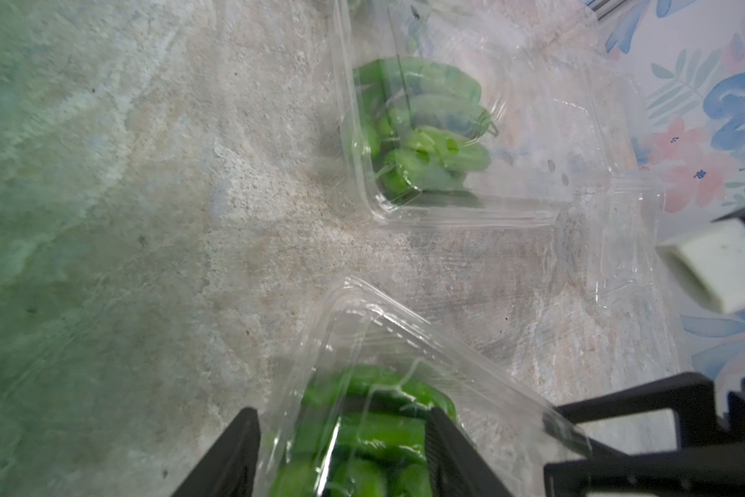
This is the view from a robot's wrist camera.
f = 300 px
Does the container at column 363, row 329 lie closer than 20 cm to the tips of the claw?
yes
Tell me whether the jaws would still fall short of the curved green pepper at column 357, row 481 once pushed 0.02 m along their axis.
no
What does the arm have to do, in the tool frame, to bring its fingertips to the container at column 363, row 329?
1.2 cm right; 3.6 cm down; 8.0 cm forward
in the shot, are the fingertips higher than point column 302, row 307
no
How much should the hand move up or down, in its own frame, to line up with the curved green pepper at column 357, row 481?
5.2 cm down
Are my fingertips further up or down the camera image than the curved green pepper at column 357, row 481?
up
